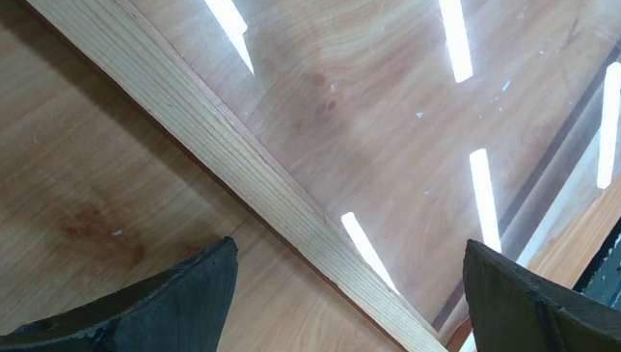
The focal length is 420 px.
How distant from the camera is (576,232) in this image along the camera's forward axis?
0.315 m

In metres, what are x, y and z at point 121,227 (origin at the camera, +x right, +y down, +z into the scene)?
(-0.059, 0.016, 0.136)

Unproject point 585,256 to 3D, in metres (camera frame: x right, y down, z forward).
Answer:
(0.239, 0.069, 0.334)

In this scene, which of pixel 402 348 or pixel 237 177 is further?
pixel 402 348

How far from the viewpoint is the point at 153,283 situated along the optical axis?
0.102 meters

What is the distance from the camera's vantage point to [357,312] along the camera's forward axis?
0.198m

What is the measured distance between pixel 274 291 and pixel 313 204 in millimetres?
39

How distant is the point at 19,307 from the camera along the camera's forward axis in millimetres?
125

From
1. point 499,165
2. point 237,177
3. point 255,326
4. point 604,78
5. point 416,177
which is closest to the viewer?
point 237,177

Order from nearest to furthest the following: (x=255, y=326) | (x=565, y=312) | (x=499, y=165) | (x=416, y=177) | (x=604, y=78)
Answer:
(x=565, y=312), (x=255, y=326), (x=416, y=177), (x=499, y=165), (x=604, y=78)

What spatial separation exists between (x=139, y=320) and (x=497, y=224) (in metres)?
0.223

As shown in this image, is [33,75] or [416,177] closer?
[33,75]

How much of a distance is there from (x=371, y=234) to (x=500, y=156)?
10.3cm

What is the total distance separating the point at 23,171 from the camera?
4.74 inches

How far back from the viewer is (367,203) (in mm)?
189

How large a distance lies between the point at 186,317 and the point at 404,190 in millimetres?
125

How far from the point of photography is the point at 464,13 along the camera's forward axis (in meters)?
0.200

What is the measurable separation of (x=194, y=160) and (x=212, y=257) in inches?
1.38

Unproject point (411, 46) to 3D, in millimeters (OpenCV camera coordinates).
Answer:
(45, -58, 186)

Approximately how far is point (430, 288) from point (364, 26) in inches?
5.61

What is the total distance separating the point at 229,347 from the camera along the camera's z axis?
0.163 m

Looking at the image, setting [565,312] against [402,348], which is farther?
[402,348]

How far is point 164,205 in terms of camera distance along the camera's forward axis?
141 mm
